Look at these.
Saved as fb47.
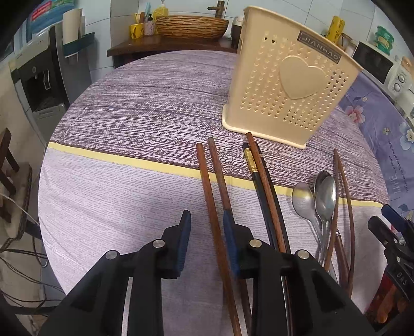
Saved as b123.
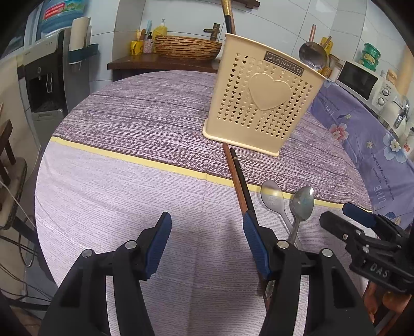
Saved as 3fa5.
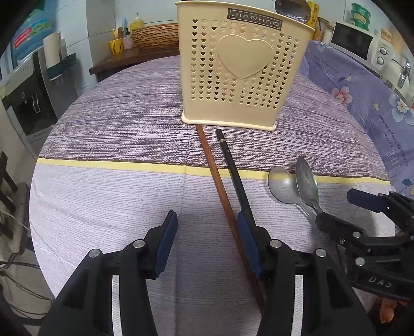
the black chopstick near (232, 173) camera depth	153 millimeters
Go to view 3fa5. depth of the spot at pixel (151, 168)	156 millimeters
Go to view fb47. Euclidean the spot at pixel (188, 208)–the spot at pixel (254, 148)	98 millimeters
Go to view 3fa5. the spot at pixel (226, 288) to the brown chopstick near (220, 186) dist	89 millimeters
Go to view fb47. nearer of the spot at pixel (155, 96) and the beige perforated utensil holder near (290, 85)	The beige perforated utensil holder near (290, 85)
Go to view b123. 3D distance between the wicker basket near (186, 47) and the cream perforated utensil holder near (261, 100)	669 millimeters
